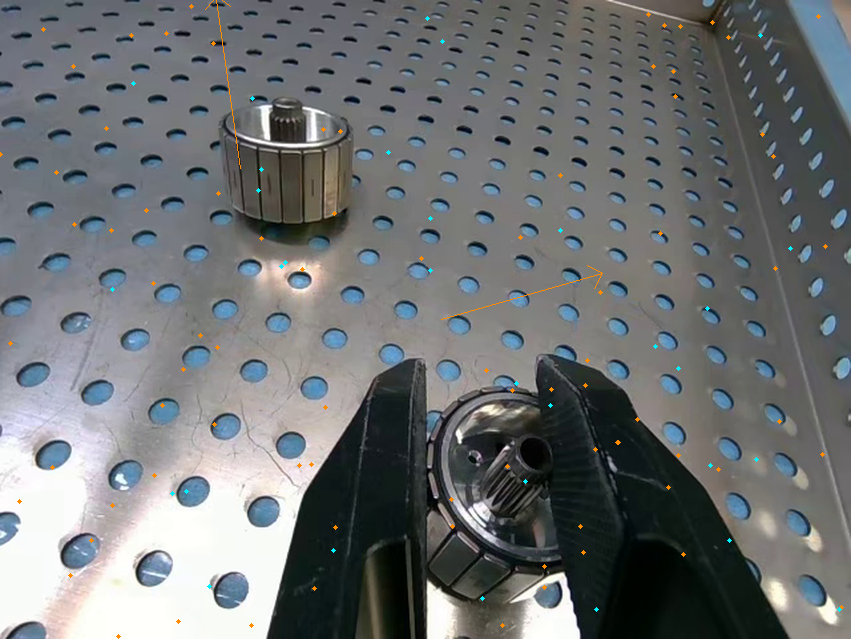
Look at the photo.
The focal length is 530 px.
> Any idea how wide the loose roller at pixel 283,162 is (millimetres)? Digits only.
37
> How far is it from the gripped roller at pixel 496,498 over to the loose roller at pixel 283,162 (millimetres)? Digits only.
103
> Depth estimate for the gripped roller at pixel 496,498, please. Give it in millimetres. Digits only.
87
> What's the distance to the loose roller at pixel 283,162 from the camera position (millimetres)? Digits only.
141
